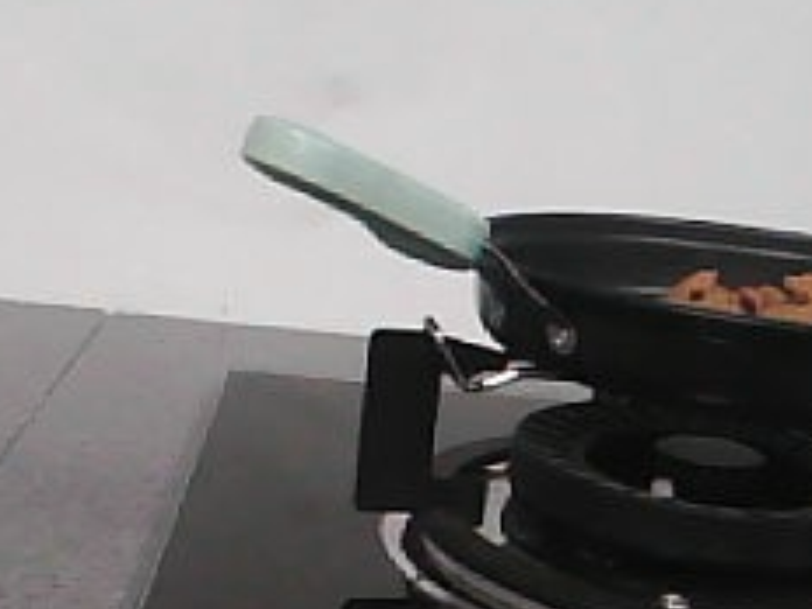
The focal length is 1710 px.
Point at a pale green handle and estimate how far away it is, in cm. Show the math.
Position in the image: (365, 187)
Opposite edges: (247, 137), (482, 254)
Size in the image = √((482 − 247)² + (254 − 137)²) = 263 px
Real size ≈ 6.2 cm
Distance from the camera = focal length × real size / size in the image = 1710 × 6.2 / 263 = 40.3 cm
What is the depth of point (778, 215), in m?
0.738
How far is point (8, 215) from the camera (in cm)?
73.2
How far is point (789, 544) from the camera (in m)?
0.428
